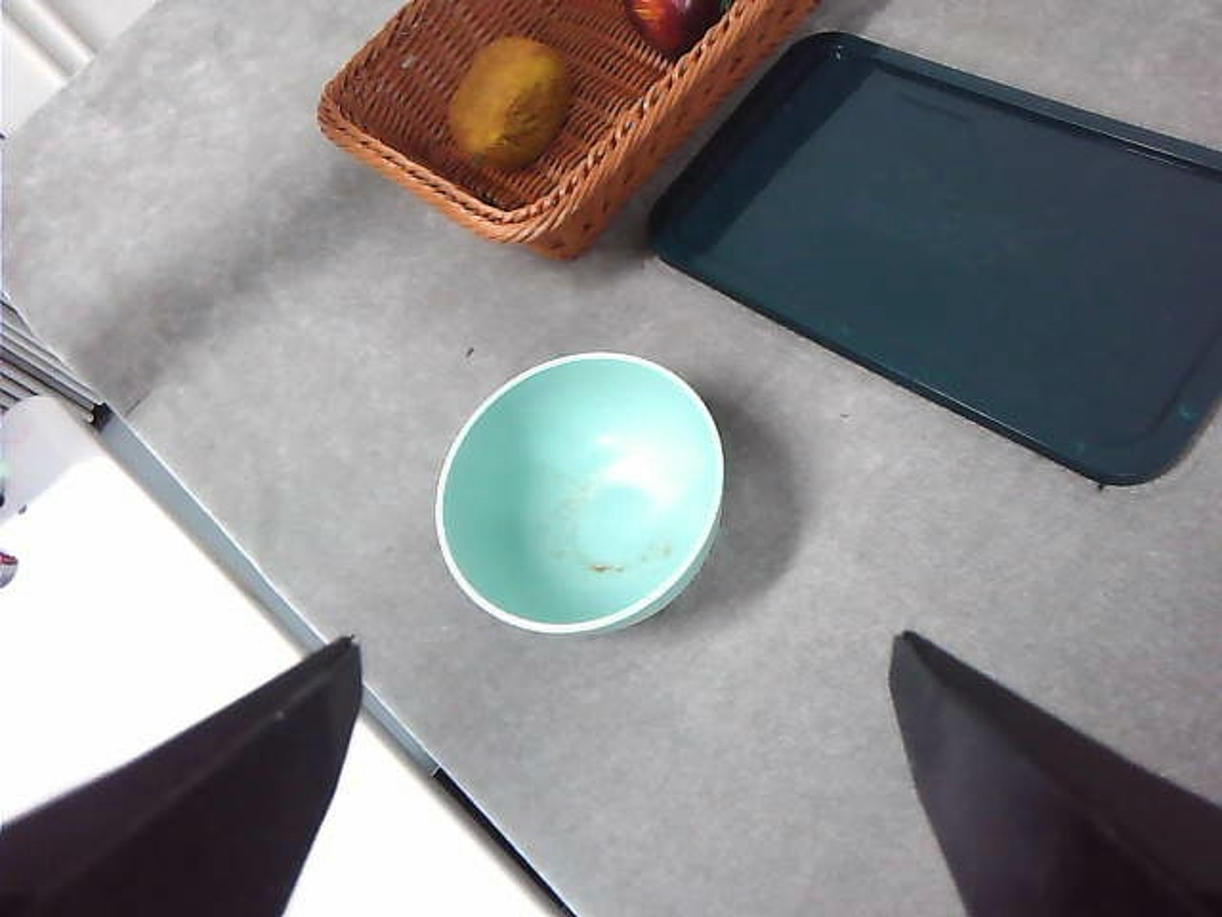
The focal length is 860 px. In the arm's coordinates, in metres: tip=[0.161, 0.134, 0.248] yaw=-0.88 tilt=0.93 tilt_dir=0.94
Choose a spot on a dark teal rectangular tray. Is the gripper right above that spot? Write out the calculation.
Dark teal rectangular tray: at (1007, 249)
Where the gripper would land: (816, 835)
Error right in the picture ≈ 0.109 m
Error up in the picture ≈ 0.239 m
Picture right, in the arm's axes = (cos(yaw), sin(yaw)) = (cos(-0.88), sin(-0.88)) = (0.637, -0.771)
Picture up, in the arm's axes = (-sin(yaw), cos(yaw)) = (0.771, 0.637)
Move = error right × picture right + error up × picture up = 0.109 × (0.637, -0.771) + 0.239 × (0.771, 0.637) = (0.254, 0.068) m
Target = tip + move = (0.161, 0.134) + (0.254, 0.068) = (0.415, 0.202) m
Length of the move = √(0.254² + 0.068²) = 0.263 m
Lined up (within 0.02 m)? 0.263 ≥ 0.02, so no
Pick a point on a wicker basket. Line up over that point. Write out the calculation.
Wicker basket: at (558, 191)
Where the gripper would land: (816, 835)
Error right in the picture ≈ -0.082 m
Error up in the picture ≈ 0.268 m
Picture right, in the arm's axes = (cos(yaw), sin(yaw)) = (cos(-0.88), sin(-0.88)) = (0.637, -0.771)
Picture up, in the arm's axes = (-sin(yaw), cos(yaw)) = (0.771, 0.637)
Move = error right × picture right + error up × picture up = -0.082 × (0.637, -0.771) + 0.268 × (0.771, 0.637) = (0.154, 0.234) m
Target = tip + move = (0.161, 0.134) + (0.154, 0.234) = (0.315, 0.368) m
Length of the move = √(0.154² + 0.234²) = 0.280 m
Lined up to begin with (within 0.02 m)? 0.280 ≥ 0.02, so no
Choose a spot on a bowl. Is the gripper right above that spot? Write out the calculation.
Bowl: at (579, 491)
Where the gripper would land: (816, 835)
Error right in the picture ≈ -0.093 m
Error up in the picture ≈ 0.147 m
Picture right, in the arm's axes = (cos(yaw), sin(yaw)) = (cos(-0.88), sin(-0.88)) = (0.637, -0.771)
Picture up, in the arm's axes = (-sin(yaw), cos(yaw)) = (0.771, 0.637)
Move = error right × picture right + error up × picture up = -0.093 × (0.637, -0.771) + 0.147 × (0.771, 0.637) = (0.054, 0.165) m
Target = tip + move = (0.161, 0.134) + (0.054, 0.165) = (0.215, 0.299) m
Length of the move = √(0.054² + 0.165²) = 0.174 m
Lined up (within 0.02 m)? 0.174 ≥ 0.02, so no
